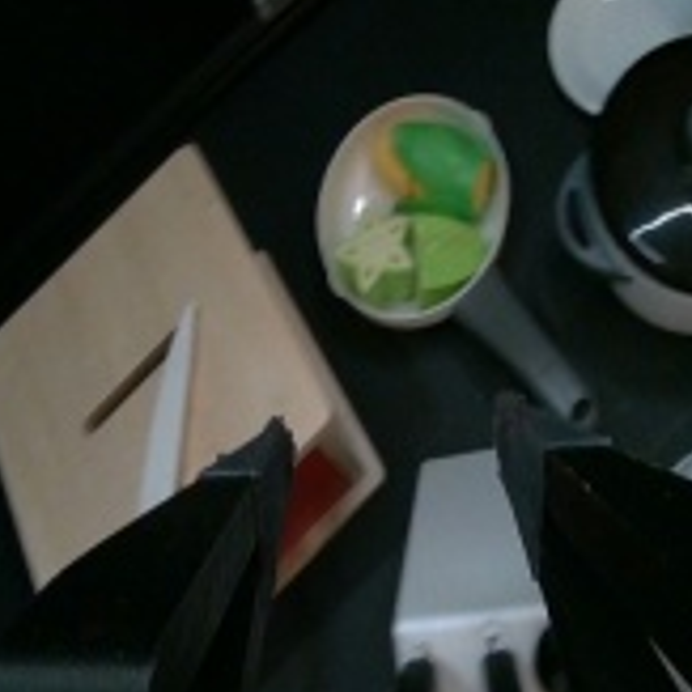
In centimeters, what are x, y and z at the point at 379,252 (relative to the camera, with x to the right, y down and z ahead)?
(2.1, -4.4, 41.5)

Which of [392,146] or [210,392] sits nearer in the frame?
[210,392]

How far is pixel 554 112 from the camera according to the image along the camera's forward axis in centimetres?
44.9

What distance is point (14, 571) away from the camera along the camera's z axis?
46.0cm

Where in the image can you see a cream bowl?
(418,205)

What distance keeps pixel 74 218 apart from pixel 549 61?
1.256 ft

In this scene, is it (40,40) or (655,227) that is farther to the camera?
(40,40)

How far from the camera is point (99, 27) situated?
491 millimetres

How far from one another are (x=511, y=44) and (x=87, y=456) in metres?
0.351

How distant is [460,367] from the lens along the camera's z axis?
415 mm

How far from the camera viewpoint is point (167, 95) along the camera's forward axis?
0.544 meters

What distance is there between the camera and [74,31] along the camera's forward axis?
19.06 inches

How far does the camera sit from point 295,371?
0.314m

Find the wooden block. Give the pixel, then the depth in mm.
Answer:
[154,405], 329 mm

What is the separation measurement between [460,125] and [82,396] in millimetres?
259

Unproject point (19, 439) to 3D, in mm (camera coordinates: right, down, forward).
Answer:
(-167, 36, 346)

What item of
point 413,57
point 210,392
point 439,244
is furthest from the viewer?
point 413,57

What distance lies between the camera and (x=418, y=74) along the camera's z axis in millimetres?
491

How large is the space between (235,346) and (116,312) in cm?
7.3
